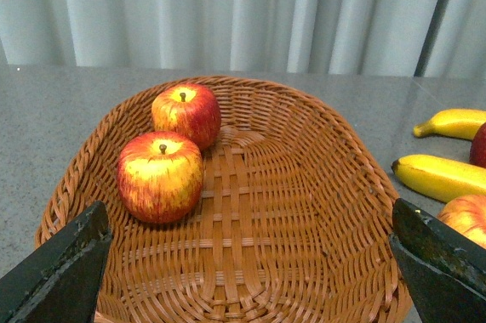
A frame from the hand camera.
[request] If the image is rotated 180 degrees, which side of the banana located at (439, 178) does the apple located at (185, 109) end up on: right or left?
[reply] Right.
[request] Relative to the banana, is a rightward gripper move in the camera view a move toward or away from it?
[reply] Toward.
